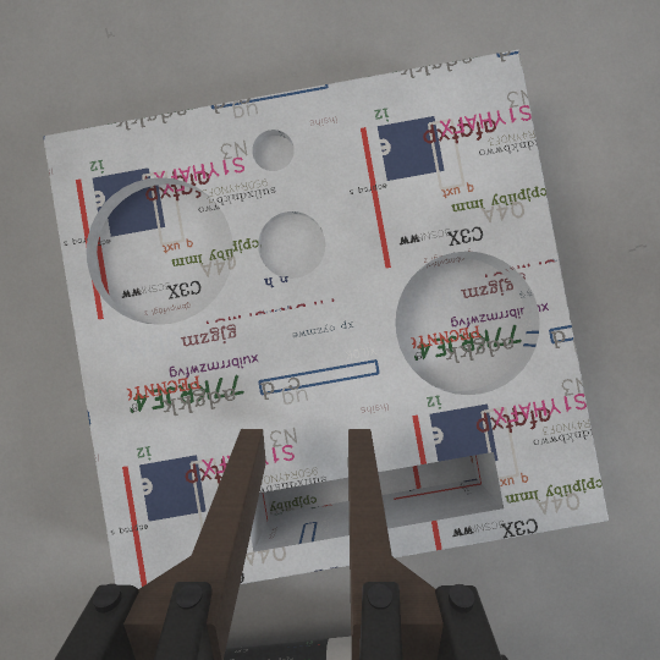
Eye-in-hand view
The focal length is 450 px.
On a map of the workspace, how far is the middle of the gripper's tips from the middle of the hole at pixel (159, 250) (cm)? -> 8.2
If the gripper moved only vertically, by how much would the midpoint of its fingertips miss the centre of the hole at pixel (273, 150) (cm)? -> 9.8
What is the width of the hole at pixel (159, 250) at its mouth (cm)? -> 5.1
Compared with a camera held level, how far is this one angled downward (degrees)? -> 87
